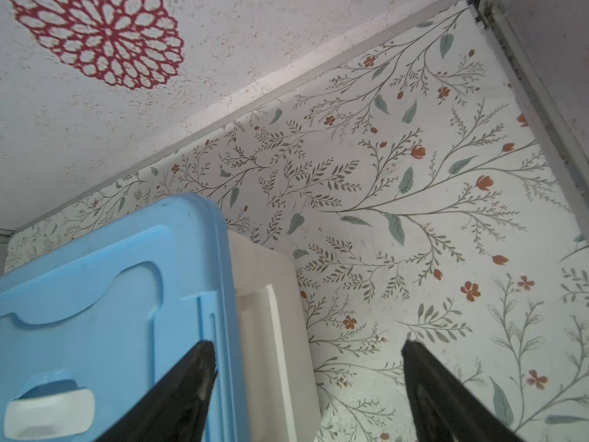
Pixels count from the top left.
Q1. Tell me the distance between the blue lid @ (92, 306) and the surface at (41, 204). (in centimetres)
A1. 66.8cm

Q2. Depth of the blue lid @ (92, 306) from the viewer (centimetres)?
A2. 19.4cm

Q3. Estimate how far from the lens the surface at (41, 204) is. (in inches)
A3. 25.7in

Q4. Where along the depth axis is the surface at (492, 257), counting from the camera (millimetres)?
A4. 232mm

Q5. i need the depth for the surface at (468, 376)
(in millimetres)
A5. 225mm

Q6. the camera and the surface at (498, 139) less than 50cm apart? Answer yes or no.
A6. Yes

